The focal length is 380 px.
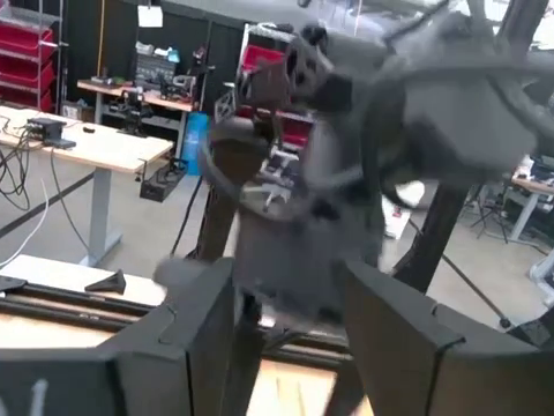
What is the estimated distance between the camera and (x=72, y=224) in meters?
2.647

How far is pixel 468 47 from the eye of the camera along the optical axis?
0.596 ft

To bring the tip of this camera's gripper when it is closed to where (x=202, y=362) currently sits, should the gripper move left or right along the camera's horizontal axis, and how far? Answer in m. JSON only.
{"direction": "left", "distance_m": 0.017}

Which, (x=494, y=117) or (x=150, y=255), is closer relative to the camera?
(x=494, y=117)

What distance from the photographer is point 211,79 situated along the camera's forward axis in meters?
4.725

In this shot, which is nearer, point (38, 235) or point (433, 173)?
point (433, 173)

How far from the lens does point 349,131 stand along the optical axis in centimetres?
19.8

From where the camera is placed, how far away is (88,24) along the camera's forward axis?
14.655 ft

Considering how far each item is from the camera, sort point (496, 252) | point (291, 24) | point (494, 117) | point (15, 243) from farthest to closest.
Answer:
point (291, 24) > point (496, 252) > point (15, 243) > point (494, 117)

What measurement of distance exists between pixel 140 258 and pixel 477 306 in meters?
2.654

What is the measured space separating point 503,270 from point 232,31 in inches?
163.63

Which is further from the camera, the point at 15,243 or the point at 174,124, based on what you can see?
the point at 174,124

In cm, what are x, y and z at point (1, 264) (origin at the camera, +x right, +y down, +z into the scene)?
(-160.3, 32.6, 206.5)

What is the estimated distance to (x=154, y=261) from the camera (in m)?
2.531

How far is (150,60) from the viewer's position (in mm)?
4601

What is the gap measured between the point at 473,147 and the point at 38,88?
5171mm

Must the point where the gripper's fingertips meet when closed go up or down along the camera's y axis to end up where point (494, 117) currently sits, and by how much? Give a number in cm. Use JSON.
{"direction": "up", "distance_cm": 6.0}

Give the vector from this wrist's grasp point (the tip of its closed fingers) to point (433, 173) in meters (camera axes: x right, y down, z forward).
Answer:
(0.068, -0.036, 0.065)

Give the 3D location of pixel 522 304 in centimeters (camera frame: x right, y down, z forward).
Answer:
(211.2, 83.3, 331.3)

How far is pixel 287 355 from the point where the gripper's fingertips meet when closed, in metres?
0.632

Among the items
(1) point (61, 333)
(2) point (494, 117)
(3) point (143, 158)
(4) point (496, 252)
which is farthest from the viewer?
(4) point (496, 252)

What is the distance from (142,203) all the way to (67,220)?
30.20 inches

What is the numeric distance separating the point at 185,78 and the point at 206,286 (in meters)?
4.964

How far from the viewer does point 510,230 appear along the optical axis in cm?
507.4

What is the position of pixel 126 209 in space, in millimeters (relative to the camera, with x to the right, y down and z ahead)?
(-1316, 15, 3186)

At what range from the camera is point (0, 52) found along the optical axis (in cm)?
407.9

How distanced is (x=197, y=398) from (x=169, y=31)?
526.7cm
